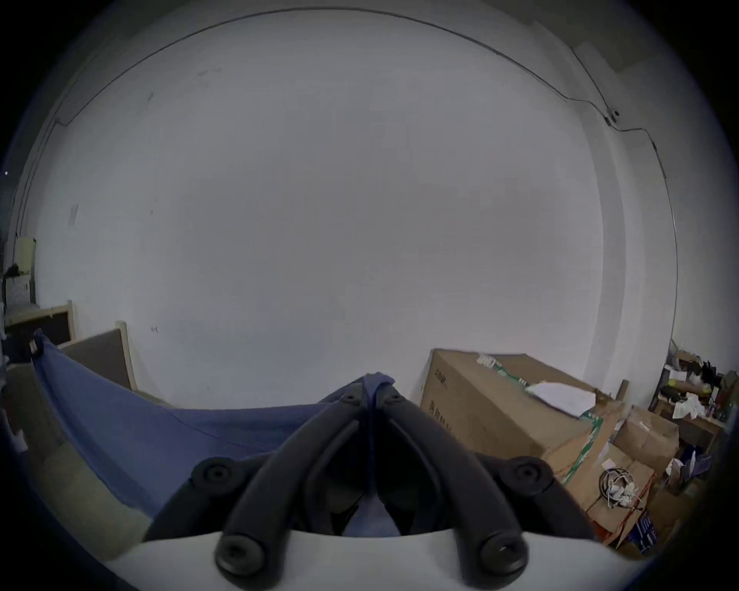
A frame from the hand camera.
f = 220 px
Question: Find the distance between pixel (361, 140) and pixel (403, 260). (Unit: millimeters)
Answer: 512 mm

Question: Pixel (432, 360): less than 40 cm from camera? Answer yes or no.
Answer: no

